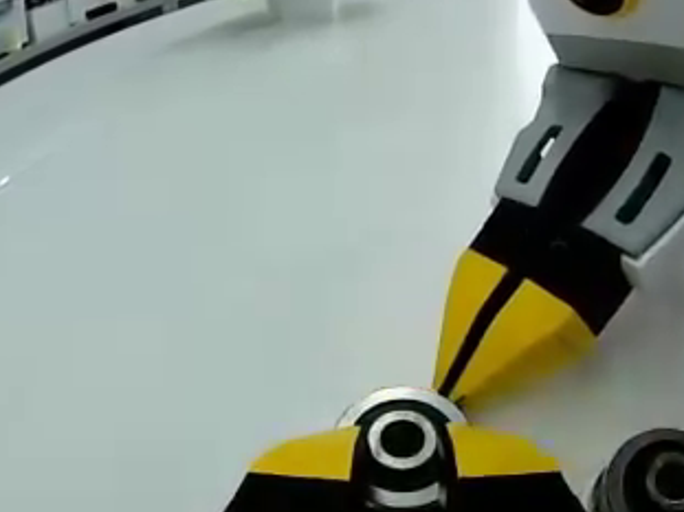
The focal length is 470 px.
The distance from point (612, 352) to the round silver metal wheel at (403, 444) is four inches.
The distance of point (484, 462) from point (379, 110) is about thirteen inches.
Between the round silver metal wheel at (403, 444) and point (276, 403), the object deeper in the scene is point (276, 403).
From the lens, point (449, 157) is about eleven inches away.
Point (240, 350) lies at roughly seven inches from the camera.
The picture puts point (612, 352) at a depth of six inches.
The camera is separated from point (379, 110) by fourteen inches.
